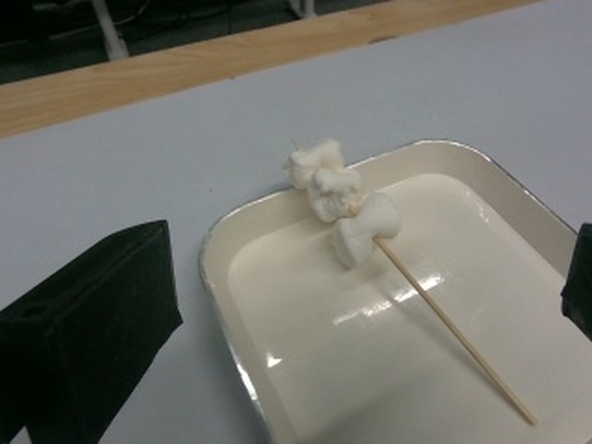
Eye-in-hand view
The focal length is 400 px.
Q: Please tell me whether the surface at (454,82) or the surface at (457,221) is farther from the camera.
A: the surface at (454,82)
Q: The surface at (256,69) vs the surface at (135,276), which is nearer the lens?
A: the surface at (135,276)
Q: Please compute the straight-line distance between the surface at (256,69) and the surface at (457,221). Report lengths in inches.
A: 8.4 in
